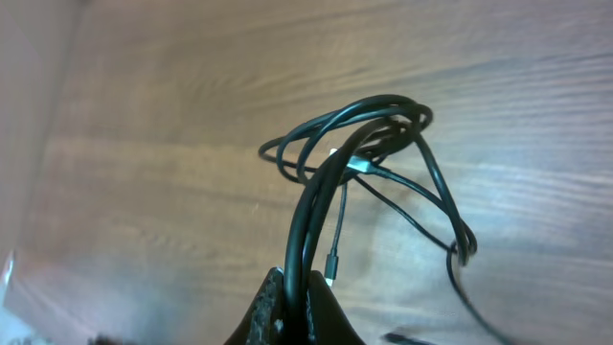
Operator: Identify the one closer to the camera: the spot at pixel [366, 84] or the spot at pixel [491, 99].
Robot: the spot at pixel [491, 99]
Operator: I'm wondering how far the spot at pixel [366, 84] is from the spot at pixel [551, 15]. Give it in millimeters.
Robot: 204 mm
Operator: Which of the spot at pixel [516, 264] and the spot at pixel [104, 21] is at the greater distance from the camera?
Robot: the spot at pixel [104, 21]
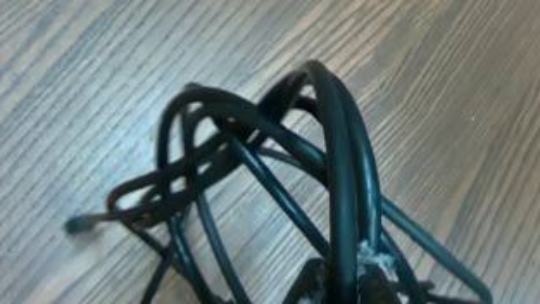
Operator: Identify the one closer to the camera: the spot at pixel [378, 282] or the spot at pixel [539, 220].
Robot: the spot at pixel [378, 282]
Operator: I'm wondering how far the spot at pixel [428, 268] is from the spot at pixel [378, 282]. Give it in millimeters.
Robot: 314 mm
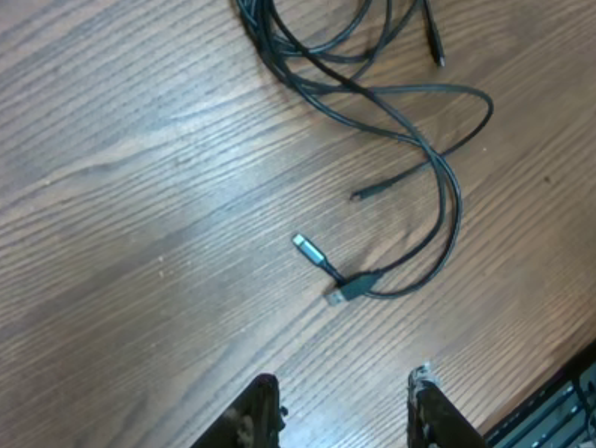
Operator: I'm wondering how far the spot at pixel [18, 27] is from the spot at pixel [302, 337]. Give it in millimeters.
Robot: 290 mm
